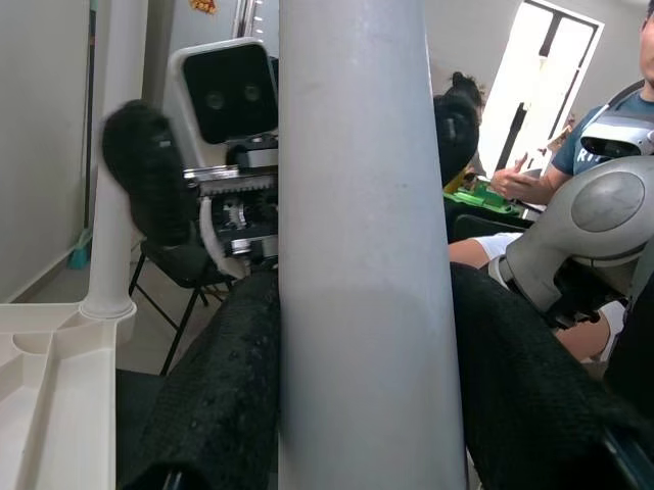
The camera is separated from the point at x=523, y=268 by twenty-eight centimetres.
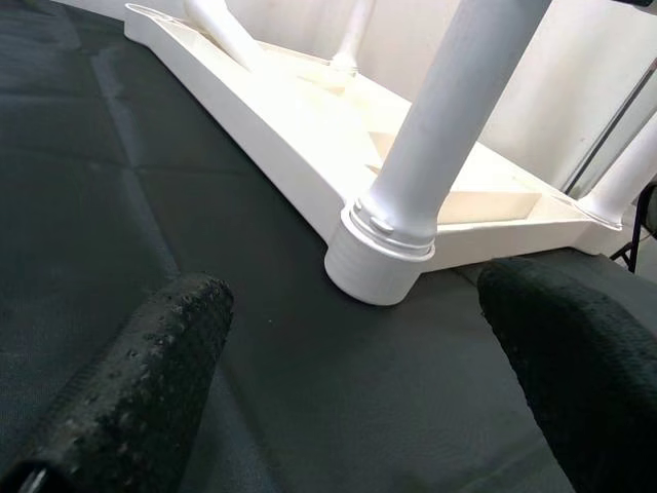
The camera is separated from the point at x=259, y=396 by sixteen centimetres.
